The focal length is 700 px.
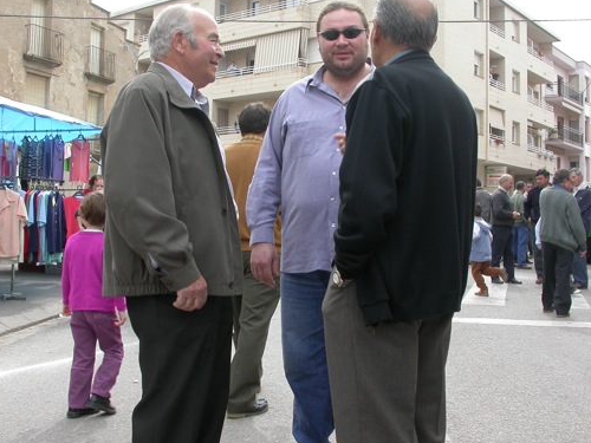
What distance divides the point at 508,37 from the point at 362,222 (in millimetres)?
42025

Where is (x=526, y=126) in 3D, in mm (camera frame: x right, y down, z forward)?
(14085, -5767, 42644)

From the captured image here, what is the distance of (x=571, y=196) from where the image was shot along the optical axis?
929 cm

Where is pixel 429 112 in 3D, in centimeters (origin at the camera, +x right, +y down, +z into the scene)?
(45, -36, 232)

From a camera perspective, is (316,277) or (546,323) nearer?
(316,277)

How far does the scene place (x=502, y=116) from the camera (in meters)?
40.2

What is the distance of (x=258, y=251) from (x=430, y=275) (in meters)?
1.17

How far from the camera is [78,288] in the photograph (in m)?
4.79

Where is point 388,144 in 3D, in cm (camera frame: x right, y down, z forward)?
(30, -24, 222)

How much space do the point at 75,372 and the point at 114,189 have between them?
2.59 metres

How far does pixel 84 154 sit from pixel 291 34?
23.9 meters

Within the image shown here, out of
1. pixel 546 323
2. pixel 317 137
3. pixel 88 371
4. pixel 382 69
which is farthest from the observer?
pixel 546 323

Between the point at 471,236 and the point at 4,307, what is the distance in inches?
331

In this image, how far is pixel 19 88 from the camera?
2538 cm

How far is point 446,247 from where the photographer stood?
7.62 feet

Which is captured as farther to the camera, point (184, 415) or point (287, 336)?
point (287, 336)

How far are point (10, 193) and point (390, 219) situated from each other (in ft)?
30.6

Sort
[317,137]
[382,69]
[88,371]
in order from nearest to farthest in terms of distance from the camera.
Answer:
1. [382,69]
2. [317,137]
3. [88,371]

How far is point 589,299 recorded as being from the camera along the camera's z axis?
11060 mm

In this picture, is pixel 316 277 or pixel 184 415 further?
pixel 316 277

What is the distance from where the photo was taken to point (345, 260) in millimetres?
2299

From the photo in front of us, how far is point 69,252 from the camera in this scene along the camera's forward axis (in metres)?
4.97

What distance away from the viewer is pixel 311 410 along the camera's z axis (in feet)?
10.6
